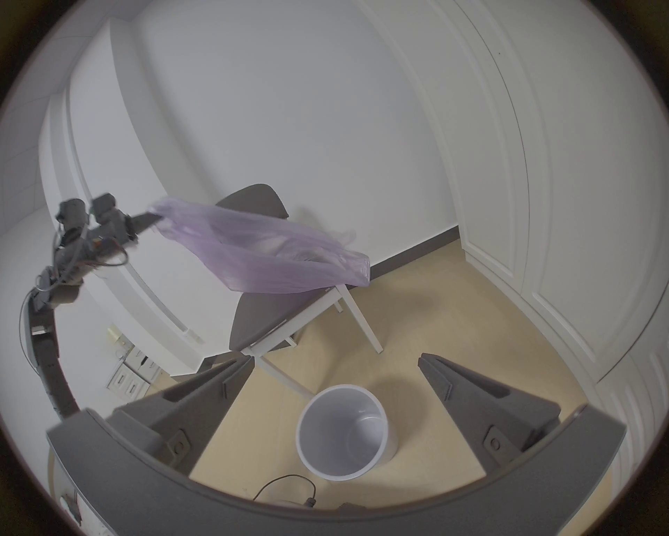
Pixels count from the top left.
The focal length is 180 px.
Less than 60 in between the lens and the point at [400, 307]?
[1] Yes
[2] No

1

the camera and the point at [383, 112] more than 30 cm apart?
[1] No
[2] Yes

2

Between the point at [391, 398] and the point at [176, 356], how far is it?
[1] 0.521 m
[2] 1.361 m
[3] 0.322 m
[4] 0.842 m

2

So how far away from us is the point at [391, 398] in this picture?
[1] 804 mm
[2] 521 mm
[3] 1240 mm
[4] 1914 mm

2

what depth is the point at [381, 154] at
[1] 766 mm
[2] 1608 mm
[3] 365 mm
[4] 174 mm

1

